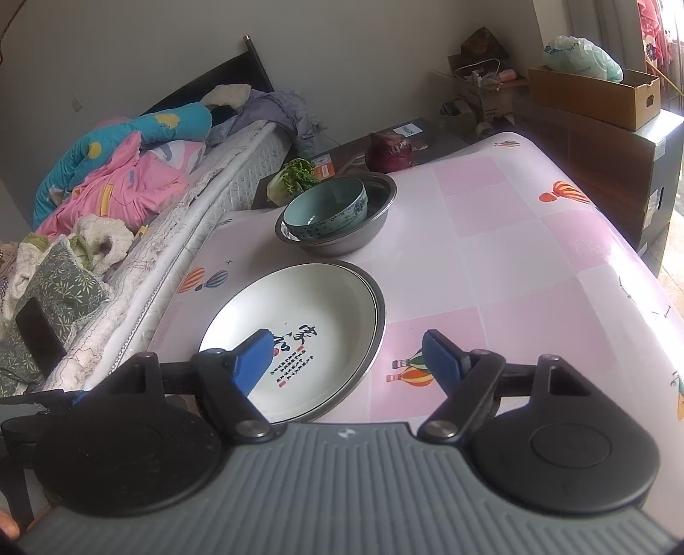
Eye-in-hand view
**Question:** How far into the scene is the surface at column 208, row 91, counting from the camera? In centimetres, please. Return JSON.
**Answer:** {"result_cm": 161.2}

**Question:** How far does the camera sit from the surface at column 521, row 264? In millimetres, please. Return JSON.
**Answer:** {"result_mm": 288}

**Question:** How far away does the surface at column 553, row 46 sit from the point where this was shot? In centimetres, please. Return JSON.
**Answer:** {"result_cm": 69.6}

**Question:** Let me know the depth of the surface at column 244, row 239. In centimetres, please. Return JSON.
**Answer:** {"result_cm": 55.2}

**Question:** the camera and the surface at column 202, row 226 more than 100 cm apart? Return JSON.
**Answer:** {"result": false}

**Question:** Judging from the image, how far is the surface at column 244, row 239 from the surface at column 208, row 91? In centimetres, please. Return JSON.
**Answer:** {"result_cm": 158.9}

